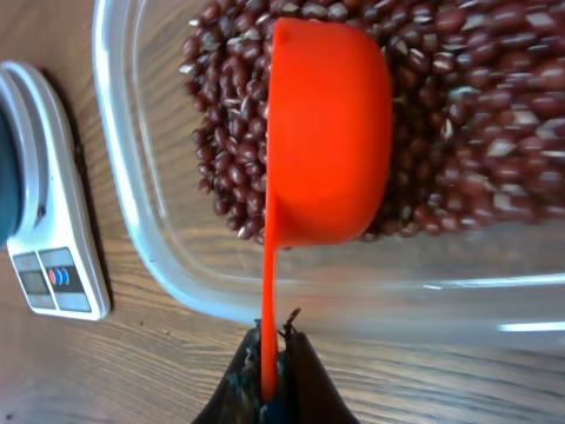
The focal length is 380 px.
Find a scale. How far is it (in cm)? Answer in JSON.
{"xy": [50, 243], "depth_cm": 31.0}
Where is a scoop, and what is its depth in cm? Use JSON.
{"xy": [330, 88], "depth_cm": 9.0}
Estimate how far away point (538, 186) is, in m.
0.091
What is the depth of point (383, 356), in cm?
16.1
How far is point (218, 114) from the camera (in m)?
0.141
